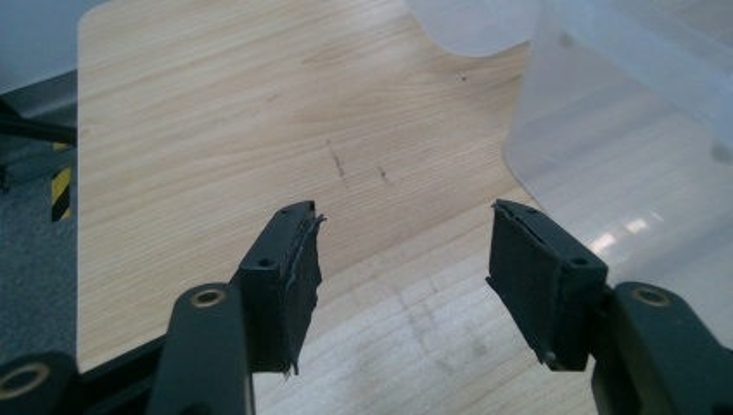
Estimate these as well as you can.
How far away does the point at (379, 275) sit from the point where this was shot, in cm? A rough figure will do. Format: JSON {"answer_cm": 18}
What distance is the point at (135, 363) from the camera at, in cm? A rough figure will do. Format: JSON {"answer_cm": 6}
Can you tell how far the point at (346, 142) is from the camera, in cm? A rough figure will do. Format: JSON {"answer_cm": 23}
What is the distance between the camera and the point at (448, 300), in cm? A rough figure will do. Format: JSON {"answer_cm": 17}
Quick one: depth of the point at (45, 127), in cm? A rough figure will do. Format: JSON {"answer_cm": 102}
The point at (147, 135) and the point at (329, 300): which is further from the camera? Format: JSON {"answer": "point at (147, 135)"}
